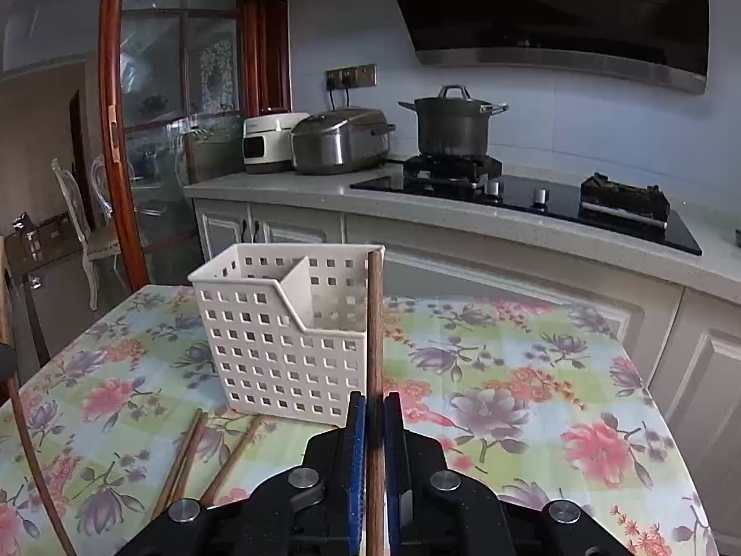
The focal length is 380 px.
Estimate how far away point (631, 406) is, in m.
0.336
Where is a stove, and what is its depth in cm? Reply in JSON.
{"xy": [604, 203], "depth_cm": 70.6}
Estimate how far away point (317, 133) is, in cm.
107.1
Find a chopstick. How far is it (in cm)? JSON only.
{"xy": [186, 454], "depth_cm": 29.9}
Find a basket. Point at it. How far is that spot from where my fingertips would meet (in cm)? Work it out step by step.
Where the fingertips would meet: at (378, 417), depth ≈ 12.9 cm
Basket: at (281, 309), depth ≈ 28.2 cm
Ahead = object depth - fingertip depth = 28.2 - 12.9 = 15.3 cm
Right of the fingertips ≈ -7.1 cm
Down from the fingertips ≈ -3.9 cm
Straight-line distance = √(ahead² + right² + down²) = √(15.3² + (-7.1)² + (-3.9)²) = 17.3 cm
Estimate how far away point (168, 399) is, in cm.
36.8
